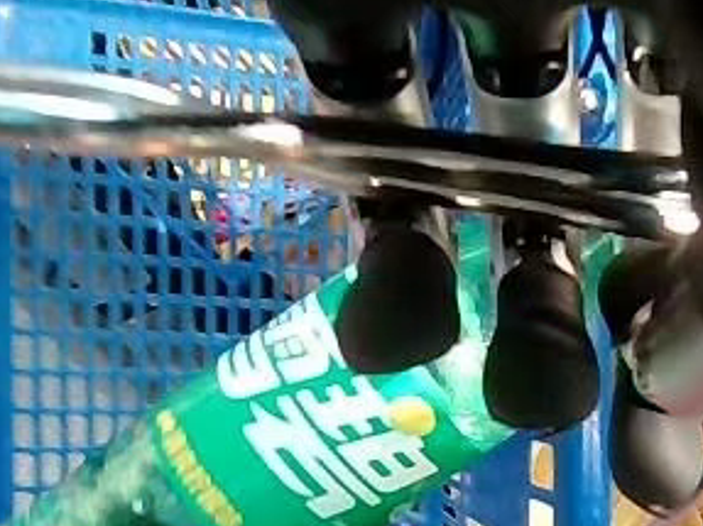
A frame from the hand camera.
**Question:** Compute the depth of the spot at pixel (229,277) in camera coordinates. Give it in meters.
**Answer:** 0.442 meters

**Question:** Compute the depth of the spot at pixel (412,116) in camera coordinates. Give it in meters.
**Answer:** 0.121 meters

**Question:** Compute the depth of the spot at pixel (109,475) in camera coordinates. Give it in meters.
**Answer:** 0.238 meters

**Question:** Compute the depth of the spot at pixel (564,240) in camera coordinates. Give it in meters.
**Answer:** 0.140 meters

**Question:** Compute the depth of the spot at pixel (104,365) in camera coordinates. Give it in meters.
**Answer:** 0.434 meters

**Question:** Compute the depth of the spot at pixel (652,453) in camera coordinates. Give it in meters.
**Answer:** 0.122 meters

